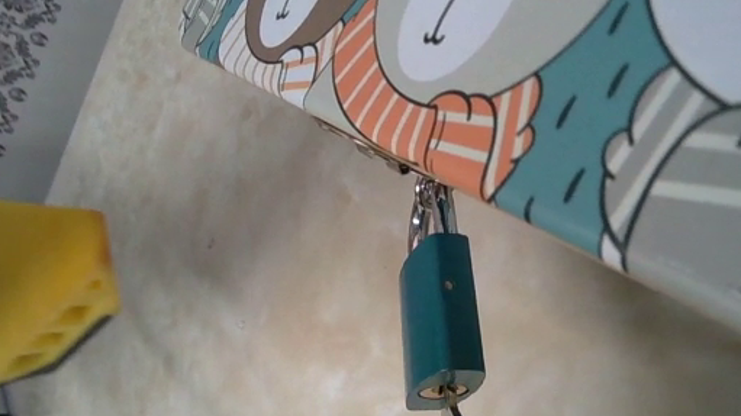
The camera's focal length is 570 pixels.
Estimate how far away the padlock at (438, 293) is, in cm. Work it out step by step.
True size ≈ 1.2 cm
Endpoints: (402, 295), (475, 292)
Apparent size = sqrt((475 - 402)^2 + (295 - 292)^2) = 73 px
Distance from the camera = focal length * true size / apparent size = 570 * 1.2 / 73 = 9.4 cm
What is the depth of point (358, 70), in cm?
8.2
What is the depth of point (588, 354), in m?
0.127
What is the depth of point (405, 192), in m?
0.184
